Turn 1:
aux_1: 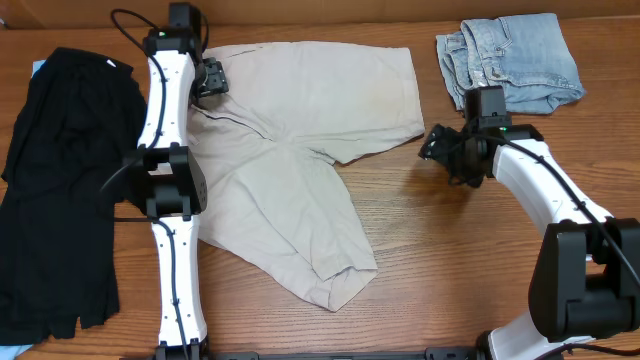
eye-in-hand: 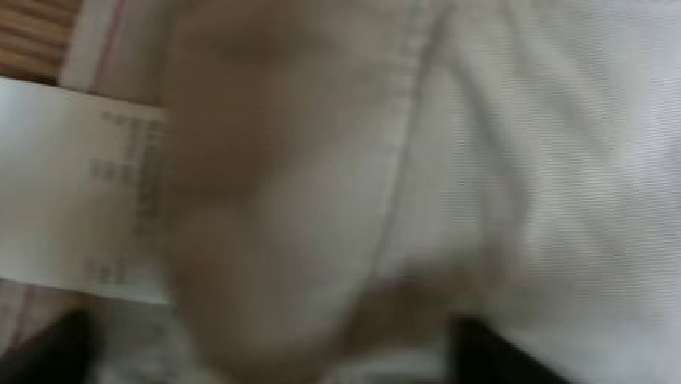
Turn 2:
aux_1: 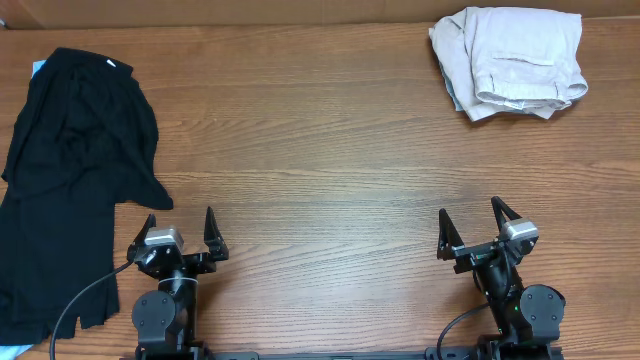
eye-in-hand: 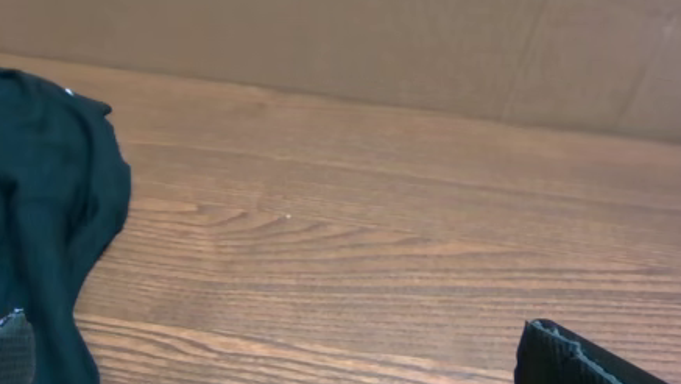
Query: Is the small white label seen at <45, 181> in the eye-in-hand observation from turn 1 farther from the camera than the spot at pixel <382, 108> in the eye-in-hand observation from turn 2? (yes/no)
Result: no
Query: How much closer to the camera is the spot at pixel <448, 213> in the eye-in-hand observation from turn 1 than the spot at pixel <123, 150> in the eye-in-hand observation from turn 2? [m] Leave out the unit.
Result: 0.348
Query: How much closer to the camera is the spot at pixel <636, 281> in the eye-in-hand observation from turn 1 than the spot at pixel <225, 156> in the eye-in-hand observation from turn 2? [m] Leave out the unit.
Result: 0.354
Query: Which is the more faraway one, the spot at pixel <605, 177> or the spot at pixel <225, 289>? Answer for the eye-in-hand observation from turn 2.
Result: spot at pixel <605, 177>
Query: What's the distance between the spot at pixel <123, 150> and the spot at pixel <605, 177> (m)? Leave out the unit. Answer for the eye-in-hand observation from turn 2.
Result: 0.483
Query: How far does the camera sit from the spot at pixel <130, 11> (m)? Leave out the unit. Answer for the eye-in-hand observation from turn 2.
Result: 0.552
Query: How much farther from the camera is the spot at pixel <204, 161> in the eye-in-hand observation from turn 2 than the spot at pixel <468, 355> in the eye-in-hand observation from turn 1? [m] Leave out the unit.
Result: 0.360
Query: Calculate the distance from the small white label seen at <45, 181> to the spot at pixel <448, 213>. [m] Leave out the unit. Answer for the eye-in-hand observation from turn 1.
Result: 0.077
